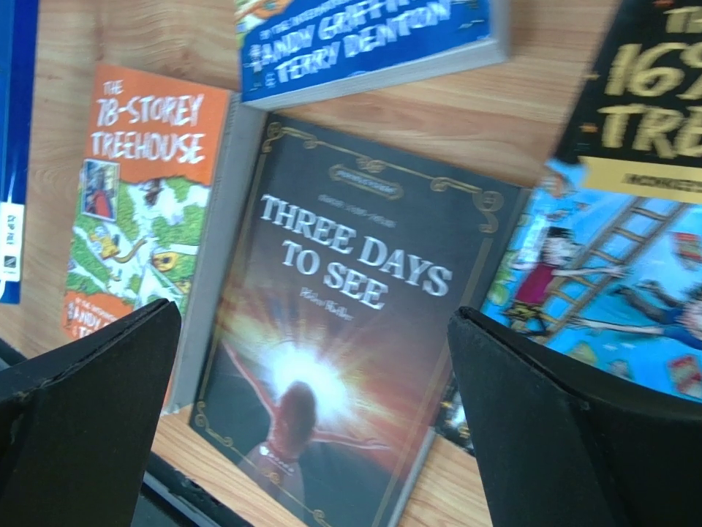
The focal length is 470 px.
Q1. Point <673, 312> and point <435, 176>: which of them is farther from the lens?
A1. My answer is point <435, 176>.

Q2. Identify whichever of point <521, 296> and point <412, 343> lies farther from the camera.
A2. I'd go with point <412, 343>.

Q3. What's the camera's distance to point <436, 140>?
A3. 22.7 cm or so.

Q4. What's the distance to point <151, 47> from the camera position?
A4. Approximately 30.5 cm.

